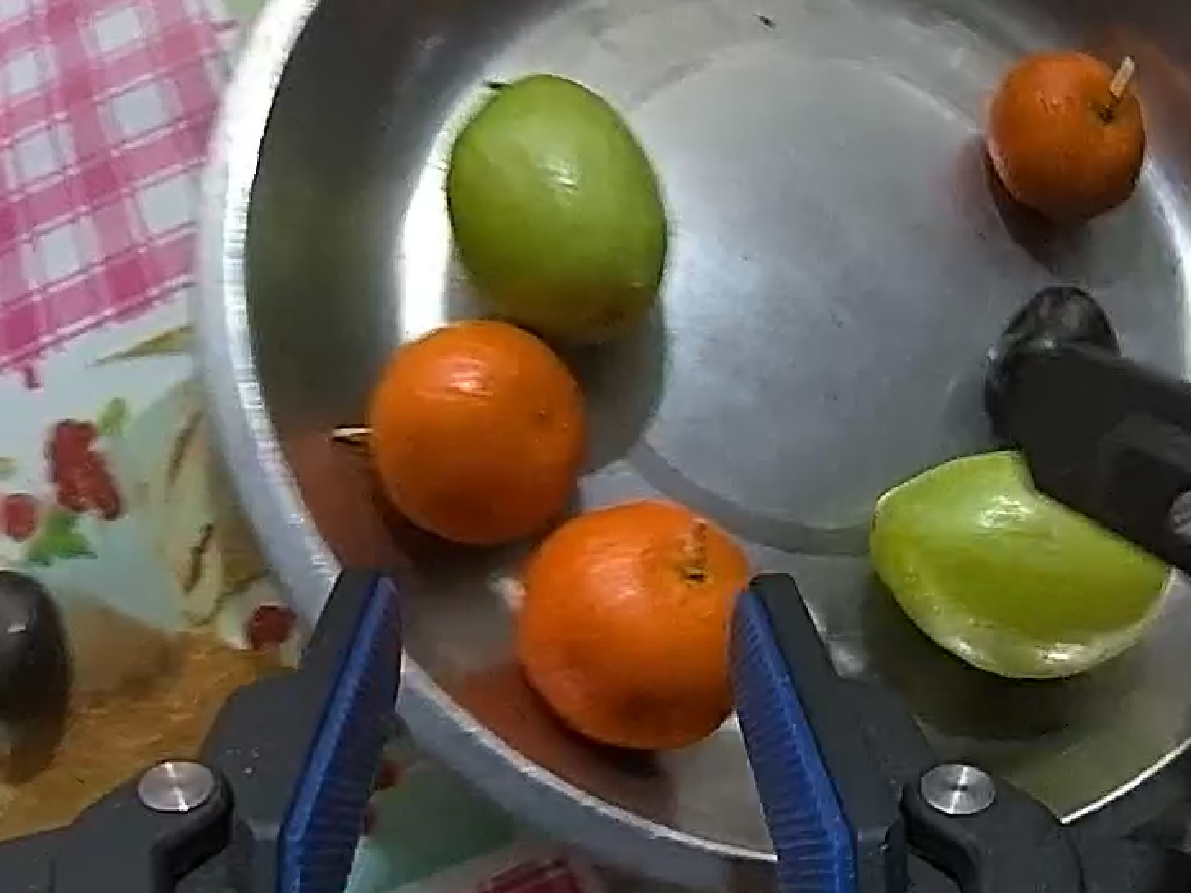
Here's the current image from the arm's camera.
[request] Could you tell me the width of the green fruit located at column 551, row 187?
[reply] 1.4 inches
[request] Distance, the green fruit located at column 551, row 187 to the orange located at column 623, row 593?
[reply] 2.5 inches
